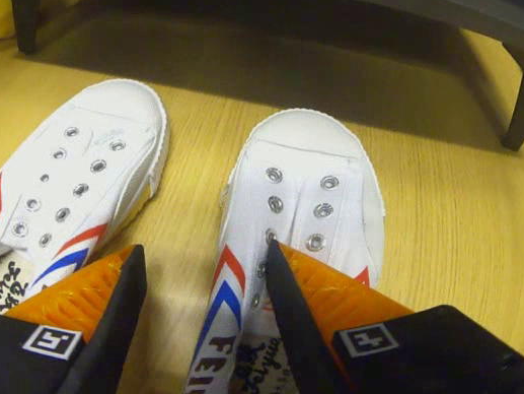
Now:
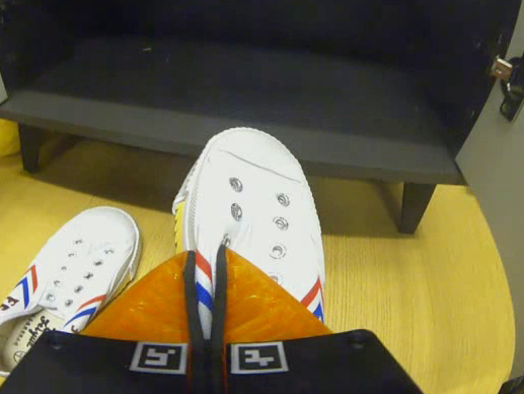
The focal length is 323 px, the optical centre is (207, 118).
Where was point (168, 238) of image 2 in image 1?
[210, 128]
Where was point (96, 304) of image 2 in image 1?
[88, 243]
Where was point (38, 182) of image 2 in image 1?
[35, 64]
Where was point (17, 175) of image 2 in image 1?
[11, 59]
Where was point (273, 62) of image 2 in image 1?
out of view
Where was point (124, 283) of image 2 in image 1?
[138, 205]
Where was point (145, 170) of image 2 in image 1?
[178, 44]
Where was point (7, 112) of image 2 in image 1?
out of view
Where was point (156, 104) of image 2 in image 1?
out of view
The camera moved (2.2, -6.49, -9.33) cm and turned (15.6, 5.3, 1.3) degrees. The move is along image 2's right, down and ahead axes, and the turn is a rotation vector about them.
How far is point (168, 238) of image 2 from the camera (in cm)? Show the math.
Match in image 1: (210, 128)
Lens distortion: too large to triangulate
Depth ~ 28.8 cm
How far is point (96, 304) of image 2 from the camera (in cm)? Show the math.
Match in image 1: (88, 243)
Lens distortion: too large to triangulate
Depth ~ 18.7 cm
